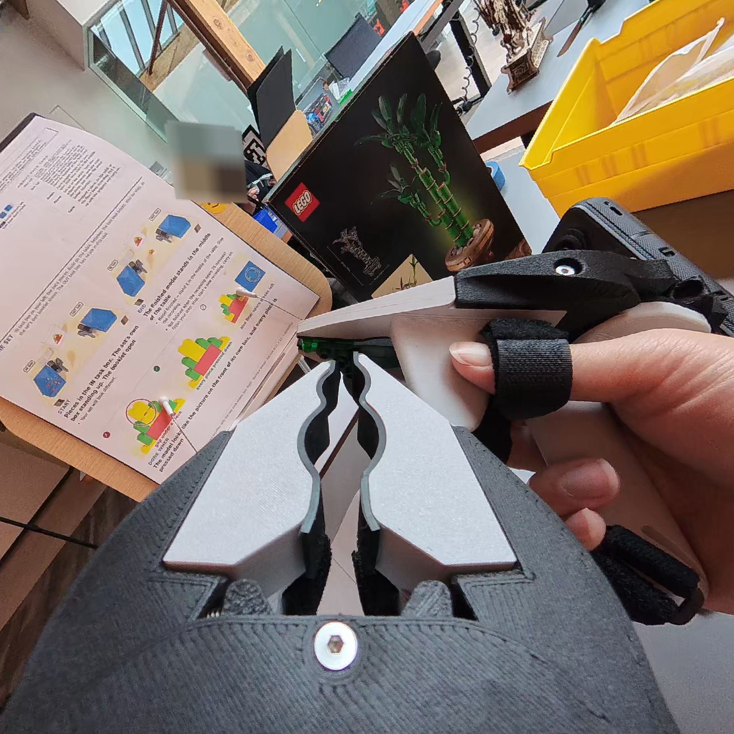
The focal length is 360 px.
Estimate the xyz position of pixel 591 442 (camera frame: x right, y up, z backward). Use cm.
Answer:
(7.9, -2.7, -13.1)

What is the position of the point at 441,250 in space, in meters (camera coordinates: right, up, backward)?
(0.083, 0.130, -0.428)

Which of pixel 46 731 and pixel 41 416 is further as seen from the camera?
pixel 41 416

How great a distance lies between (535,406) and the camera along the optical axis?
0.387 ft

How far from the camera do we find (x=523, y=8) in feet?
2.443

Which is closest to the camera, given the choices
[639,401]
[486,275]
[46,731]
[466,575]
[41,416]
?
[46,731]

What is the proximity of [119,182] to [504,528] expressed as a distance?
501mm

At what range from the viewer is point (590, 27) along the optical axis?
0.701 meters

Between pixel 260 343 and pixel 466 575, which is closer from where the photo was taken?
pixel 466 575

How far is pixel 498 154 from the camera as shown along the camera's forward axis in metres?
0.794

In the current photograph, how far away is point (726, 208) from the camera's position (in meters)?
0.348

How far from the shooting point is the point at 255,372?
0.422 meters

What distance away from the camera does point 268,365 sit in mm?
427

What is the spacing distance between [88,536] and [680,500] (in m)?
4.529

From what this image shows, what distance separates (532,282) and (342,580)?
1.130ft

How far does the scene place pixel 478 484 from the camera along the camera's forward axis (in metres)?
0.079

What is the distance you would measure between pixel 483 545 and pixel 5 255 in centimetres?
52.0

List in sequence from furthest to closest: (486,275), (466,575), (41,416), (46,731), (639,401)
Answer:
1. (41,416)
2. (486,275)
3. (639,401)
4. (466,575)
5. (46,731)

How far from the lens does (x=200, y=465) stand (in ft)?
0.268

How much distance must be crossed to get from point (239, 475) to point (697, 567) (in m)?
0.134

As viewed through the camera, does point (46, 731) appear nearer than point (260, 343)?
Yes

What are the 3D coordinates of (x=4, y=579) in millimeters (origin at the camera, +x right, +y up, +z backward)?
(-4305, -2519, -3912)

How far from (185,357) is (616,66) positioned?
2.006ft
